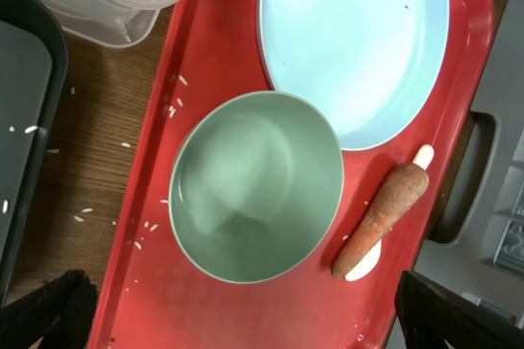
### How much higher or lower than the tool line is the pale blue plate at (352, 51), as seen by the wrist camera?
2.0 inches up.

### State the lateral offset of the pale blue plate with respect to the gripper tips.
3.4 inches to the right.

### how far do I still have to push forward to be even with the pale blue plate
7.8 inches.

